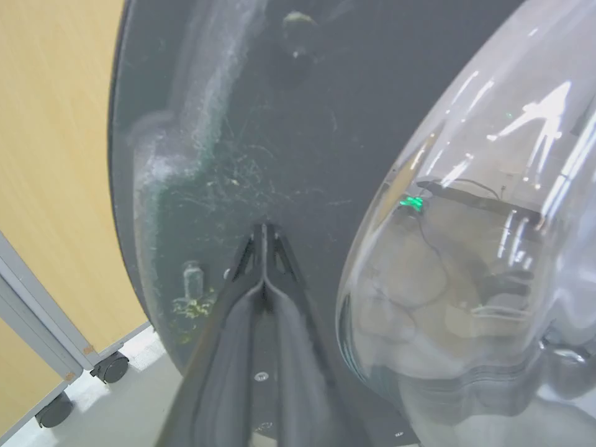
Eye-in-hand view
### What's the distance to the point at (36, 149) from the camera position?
about 28.3 cm

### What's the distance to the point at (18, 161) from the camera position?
about 27.9 cm

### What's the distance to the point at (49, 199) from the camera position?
about 31.6 cm

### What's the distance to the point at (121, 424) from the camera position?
about 53.8 cm

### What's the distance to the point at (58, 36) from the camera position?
about 27.6 cm

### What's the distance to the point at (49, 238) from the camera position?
about 33.8 cm

